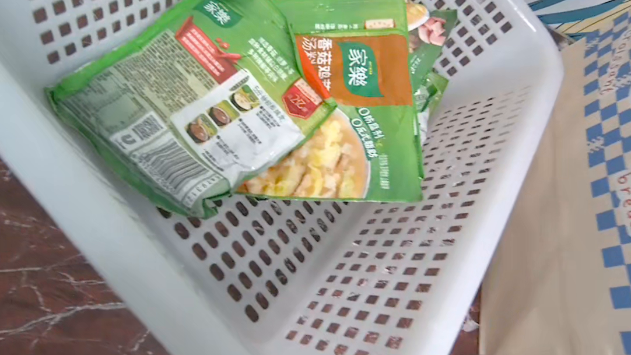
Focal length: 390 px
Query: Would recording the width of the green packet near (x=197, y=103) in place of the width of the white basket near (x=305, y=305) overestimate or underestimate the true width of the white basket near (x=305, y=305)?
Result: Underestimate
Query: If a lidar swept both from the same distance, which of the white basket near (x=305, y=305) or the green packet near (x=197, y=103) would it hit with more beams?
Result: The white basket
